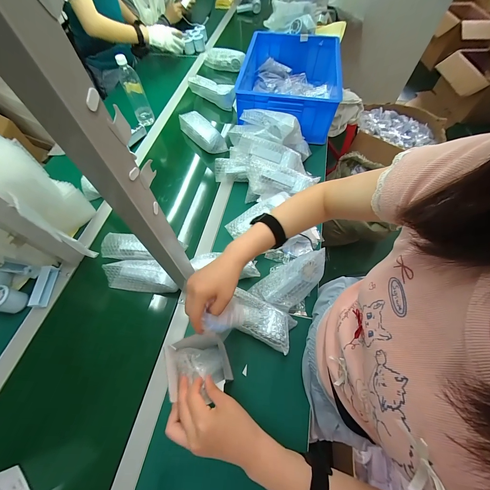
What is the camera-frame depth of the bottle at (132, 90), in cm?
83.0
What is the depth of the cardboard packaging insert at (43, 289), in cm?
57.1
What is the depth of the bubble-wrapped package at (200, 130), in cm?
83.8
